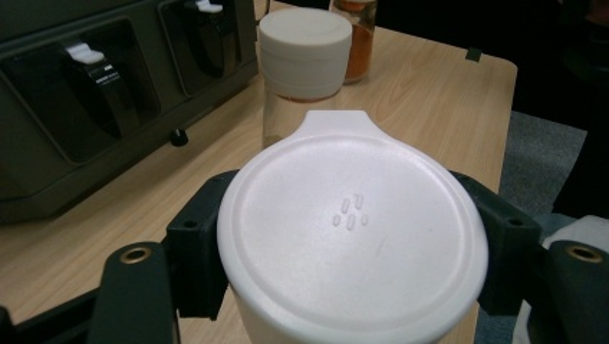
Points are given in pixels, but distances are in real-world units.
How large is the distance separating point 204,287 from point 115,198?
238 mm

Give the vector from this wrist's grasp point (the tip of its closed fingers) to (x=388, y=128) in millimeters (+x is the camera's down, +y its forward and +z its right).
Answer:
(-61, 261, 91)

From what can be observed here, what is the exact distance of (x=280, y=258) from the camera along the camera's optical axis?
0.070 metres

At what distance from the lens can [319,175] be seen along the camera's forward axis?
86mm

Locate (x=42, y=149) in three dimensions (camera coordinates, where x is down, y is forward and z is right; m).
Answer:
(-0.017, 0.221, -0.187)

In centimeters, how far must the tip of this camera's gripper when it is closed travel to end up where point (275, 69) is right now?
11.7

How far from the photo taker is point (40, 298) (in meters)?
0.200

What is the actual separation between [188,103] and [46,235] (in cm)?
16.5

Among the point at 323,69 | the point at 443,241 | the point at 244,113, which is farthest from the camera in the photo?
the point at 244,113

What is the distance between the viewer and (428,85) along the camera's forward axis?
0.461 metres

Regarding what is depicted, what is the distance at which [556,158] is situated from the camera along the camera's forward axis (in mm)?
1316

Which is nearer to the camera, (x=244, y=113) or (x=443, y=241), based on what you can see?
(x=443, y=241)

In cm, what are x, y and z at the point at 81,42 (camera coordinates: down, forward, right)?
(-9.1, 21.6, -15.6)

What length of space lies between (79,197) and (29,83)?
0.335ft

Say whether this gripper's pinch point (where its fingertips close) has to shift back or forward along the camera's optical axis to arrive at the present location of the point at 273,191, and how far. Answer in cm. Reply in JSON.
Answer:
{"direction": "back", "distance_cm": 3.1}

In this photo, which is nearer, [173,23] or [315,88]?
[315,88]

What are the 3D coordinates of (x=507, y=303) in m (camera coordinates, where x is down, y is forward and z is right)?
(0.031, 0.074, 0.049)

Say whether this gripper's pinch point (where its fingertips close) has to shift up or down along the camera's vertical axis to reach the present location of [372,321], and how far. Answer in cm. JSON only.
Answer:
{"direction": "down", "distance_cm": 2.2}

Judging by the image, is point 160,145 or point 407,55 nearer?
point 160,145

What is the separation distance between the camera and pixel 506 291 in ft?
0.241

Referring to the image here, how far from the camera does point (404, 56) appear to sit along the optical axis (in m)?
0.526

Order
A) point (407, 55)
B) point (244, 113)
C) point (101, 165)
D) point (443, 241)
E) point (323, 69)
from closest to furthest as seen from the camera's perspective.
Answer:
point (443, 241)
point (323, 69)
point (101, 165)
point (244, 113)
point (407, 55)

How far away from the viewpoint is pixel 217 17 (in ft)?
0.934

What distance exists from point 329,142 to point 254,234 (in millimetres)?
36

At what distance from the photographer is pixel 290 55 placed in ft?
0.615

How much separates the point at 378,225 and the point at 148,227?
22.4cm
